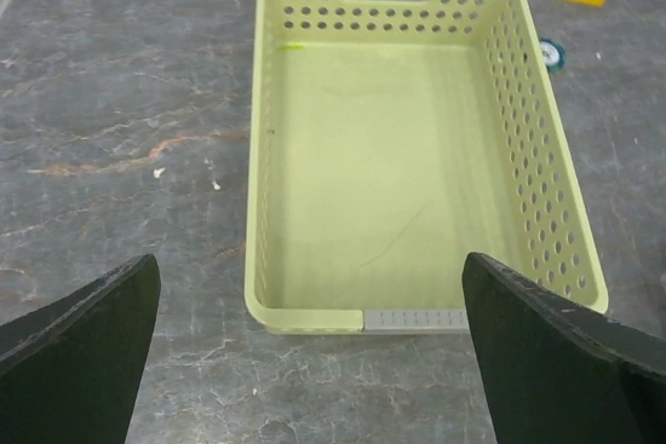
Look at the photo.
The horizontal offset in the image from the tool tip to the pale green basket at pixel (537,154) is 16.1 centimeters right.
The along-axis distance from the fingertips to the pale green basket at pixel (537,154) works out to 18.6 centimeters.
